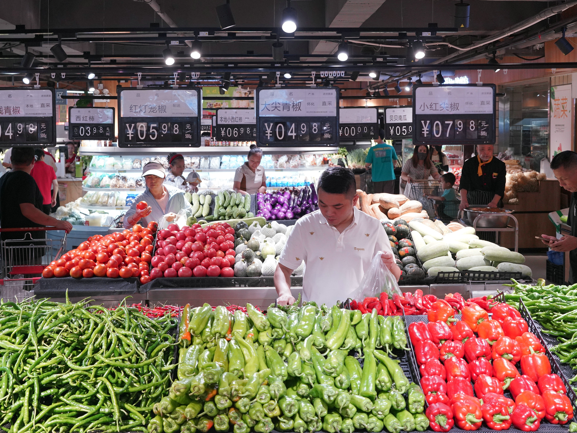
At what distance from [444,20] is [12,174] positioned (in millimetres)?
6446

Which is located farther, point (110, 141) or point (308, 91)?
point (110, 141)

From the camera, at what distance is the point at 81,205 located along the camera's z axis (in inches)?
424

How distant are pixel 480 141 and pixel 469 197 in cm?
362

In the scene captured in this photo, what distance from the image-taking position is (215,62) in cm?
1343

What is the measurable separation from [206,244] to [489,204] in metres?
5.06

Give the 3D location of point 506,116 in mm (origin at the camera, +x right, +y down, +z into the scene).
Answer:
(5051, -2322, 13247)

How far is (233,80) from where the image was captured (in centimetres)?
1568

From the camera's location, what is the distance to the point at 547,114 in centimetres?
1163

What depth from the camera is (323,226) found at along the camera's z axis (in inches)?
145

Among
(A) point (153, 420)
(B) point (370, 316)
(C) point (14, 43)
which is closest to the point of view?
(A) point (153, 420)

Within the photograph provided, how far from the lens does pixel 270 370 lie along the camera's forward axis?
2.33m

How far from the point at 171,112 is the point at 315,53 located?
22.3 ft

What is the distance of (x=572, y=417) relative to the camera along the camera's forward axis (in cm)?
227

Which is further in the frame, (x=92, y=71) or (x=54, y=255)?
(x=54, y=255)

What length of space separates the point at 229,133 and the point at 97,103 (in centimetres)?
843

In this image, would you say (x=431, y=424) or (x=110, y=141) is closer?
(x=431, y=424)

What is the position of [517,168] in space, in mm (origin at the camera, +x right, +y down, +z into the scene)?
(4480, -945, 11219)

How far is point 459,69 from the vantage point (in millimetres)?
7742

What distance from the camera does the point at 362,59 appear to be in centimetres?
1154

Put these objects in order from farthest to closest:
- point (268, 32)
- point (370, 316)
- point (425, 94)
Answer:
1. point (268, 32)
2. point (425, 94)
3. point (370, 316)

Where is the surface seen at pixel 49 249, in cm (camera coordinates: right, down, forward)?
(-308, 43, 744)

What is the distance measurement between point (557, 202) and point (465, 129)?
5.71 meters
